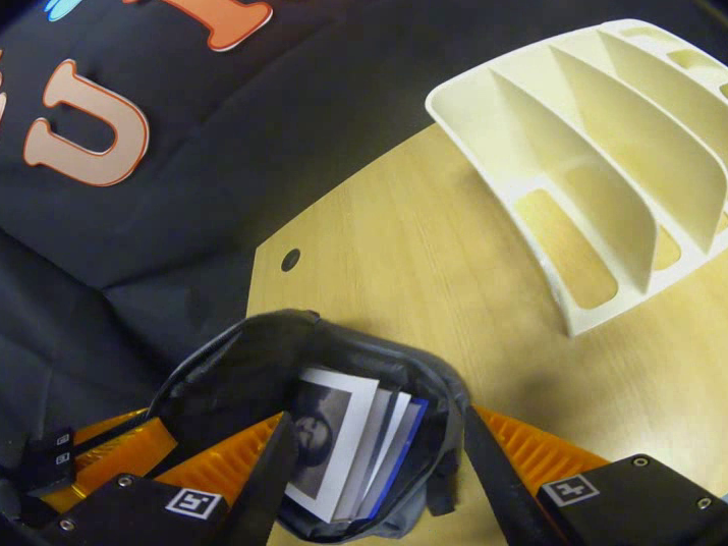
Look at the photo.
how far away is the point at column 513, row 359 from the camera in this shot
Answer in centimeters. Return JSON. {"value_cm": 27.8}
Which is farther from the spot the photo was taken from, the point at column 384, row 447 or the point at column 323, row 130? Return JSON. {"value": "point at column 323, row 130"}
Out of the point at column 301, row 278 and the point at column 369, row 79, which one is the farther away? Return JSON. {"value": "point at column 301, row 278"}
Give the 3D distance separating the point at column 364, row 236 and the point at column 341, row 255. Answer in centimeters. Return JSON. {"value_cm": 5.4}
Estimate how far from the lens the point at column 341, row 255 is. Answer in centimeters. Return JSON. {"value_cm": 55.7}
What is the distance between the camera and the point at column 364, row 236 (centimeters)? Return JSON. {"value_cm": 54.1}
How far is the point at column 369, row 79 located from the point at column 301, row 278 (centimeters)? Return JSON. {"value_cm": 42.7}
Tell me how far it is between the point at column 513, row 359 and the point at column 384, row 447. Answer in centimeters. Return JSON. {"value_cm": 15.2}
